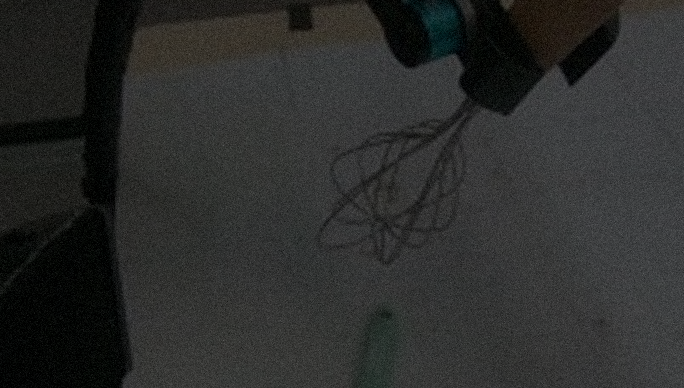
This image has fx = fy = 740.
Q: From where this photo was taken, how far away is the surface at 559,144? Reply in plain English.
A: The depth of the surface at 559,144 is 49.9 centimetres.
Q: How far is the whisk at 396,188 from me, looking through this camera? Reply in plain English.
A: The range from the camera to the whisk at 396,188 is 47.2 centimetres.
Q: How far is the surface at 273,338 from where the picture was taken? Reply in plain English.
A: The image puts the surface at 273,338 at a depth of 39.3 centimetres.
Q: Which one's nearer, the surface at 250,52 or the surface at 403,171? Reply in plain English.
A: Of the two, the surface at 250,52 and the surface at 403,171, the one nearest the camera is the surface at 403,171.
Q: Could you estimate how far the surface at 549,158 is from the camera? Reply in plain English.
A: The camera is separated from the surface at 549,158 by 49.0 centimetres.
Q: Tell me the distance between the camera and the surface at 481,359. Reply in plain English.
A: In camera coordinates, the surface at 481,359 has a depth of 37.8 centimetres.
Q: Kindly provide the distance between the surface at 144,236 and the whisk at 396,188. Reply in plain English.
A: Measured point to point, the surface at 144,236 and the whisk at 396,188 are 15.7 centimetres apart.
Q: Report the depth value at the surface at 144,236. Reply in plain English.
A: In camera coordinates, the surface at 144,236 has a depth of 45.3 centimetres.
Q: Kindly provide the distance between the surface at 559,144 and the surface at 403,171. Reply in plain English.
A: The vector from the surface at 559,144 to the surface at 403,171 has a length of 11.1 centimetres.
